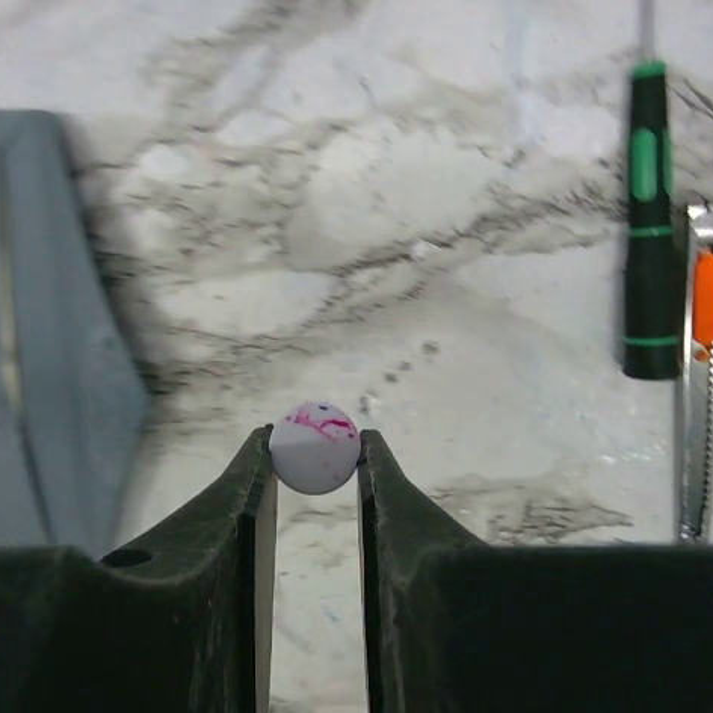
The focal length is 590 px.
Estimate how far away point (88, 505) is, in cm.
28.2
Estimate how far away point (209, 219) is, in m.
0.231
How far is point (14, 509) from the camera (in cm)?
29.4
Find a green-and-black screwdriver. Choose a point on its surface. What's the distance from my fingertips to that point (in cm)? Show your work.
Where the fingertips would meet: pixel (325, 444), depth ≈ 14.9 cm
Green-and-black screwdriver: pixel (654, 265), depth ≈ 18.8 cm
Ahead = object depth - fingertip depth = 18.8 - 14.9 = 3.9 cm
Right of the fingertips ≈ 10.3 cm
Down from the fingertips ≈ -5.2 cm
Distance = √(ahead² + right² + down²) = √(3.9² + 10.3² + (-5.2)²) = 12.2 cm
